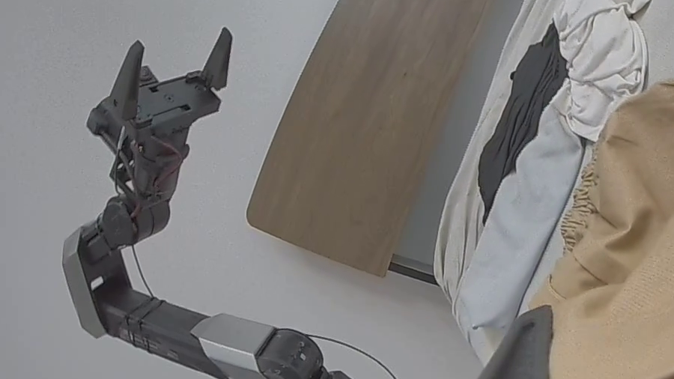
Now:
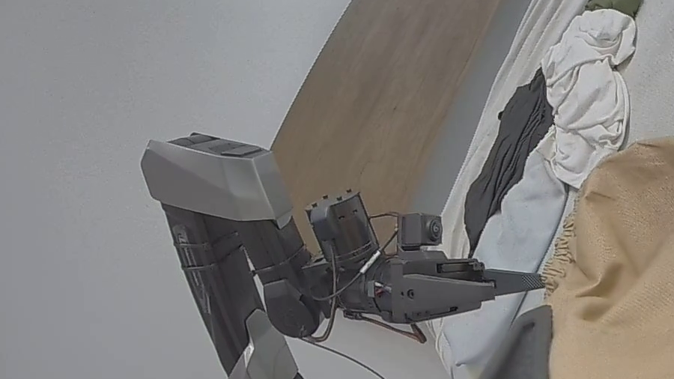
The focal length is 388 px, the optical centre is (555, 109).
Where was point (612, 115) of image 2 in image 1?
[630, 64]
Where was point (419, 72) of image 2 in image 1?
[429, 36]
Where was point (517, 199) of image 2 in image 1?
[532, 157]
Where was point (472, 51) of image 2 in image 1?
[482, 14]
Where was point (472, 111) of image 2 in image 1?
[483, 74]
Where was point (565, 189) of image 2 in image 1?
[581, 143]
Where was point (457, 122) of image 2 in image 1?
[469, 86]
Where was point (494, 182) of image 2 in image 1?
[508, 142]
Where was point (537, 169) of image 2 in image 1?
[552, 125]
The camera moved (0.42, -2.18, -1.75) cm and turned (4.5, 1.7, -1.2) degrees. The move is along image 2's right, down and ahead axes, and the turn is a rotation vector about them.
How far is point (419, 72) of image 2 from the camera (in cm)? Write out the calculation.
In image 1: (429, 36)
Lens distortion: small
Without the rotation = (429, 36) rotated by (-4.5, -1.7, 1.2) degrees = (419, 64)
Shift in y = 64 - 72 = -8 px, too small to triangulate
Depth: about 104.6 cm
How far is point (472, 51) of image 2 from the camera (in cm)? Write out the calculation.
In image 1: (482, 14)
Lens distortion: small
Without the rotation = (482, 14) rotated by (-4.5, -1.7, 1.2) degrees = (473, 44)
Shift in y = 44 - 51 = -7 px, too small to triangulate
Depth: about 111.8 cm
